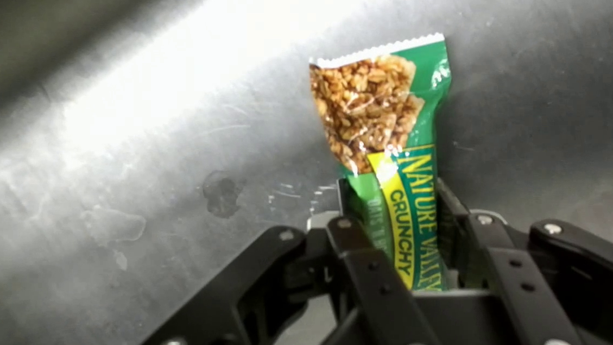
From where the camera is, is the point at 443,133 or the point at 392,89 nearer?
the point at 392,89

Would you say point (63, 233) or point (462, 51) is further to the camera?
point (63, 233)

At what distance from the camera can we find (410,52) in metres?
0.135

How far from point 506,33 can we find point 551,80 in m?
0.025

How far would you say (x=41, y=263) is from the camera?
221 millimetres

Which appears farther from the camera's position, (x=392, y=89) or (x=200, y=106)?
(x=200, y=106)

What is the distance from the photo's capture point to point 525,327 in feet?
0.244

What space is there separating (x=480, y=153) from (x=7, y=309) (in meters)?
0.241

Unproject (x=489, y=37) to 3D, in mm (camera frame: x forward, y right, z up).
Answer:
(148, 70, 52)

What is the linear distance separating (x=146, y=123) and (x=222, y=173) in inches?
1.70

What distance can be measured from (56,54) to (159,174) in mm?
70

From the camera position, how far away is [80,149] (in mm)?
203

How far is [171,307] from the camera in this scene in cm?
22.4

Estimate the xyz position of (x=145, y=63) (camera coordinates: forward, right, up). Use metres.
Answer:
(0.181, -0.073, 0.049)

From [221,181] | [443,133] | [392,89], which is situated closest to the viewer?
[392,89]

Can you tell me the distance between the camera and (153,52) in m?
0.179

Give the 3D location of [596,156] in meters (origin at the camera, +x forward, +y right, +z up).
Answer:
(0.153, 0.115, 0.006)

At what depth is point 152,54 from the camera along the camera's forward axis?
179 mm

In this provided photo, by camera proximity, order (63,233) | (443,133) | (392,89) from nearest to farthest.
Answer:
(392,89), (443,133), (63,233)

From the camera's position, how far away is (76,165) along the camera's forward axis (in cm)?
20.6

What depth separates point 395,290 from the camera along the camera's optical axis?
0.088 metres

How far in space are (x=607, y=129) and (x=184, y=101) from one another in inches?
6.95

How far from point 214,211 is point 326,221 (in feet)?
0.261
